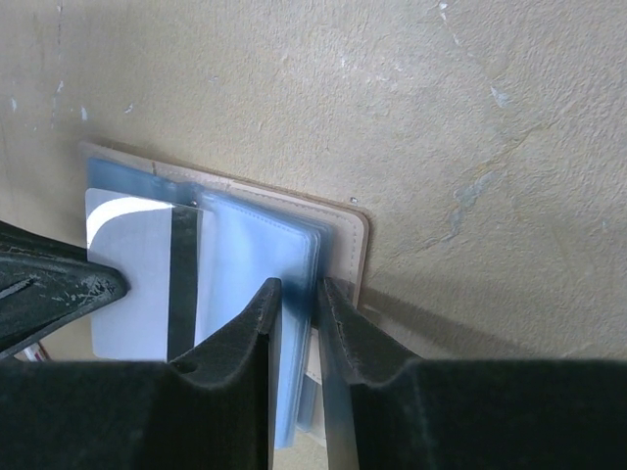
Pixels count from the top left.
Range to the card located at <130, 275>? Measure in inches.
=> About 7.1 inches.
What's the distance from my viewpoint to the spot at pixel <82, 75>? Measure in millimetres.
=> About 202 millimetres.
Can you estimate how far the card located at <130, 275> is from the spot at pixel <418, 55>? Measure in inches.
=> About 5.6 inches.
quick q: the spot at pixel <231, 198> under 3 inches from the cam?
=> No.
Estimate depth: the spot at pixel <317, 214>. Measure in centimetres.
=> About 15.1 centimetres.
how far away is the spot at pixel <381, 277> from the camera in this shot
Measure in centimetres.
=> About 14.5 centimetres.
